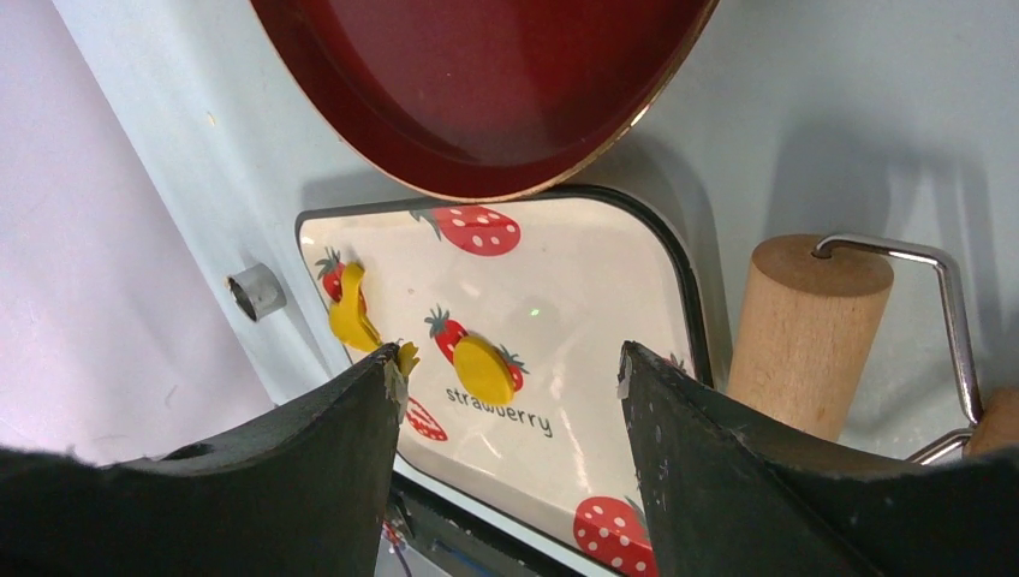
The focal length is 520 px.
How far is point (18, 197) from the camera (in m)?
0.67
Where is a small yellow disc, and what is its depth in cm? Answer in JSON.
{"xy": [482, 372], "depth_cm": 35.2}
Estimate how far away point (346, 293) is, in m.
0.42
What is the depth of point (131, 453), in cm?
77.0
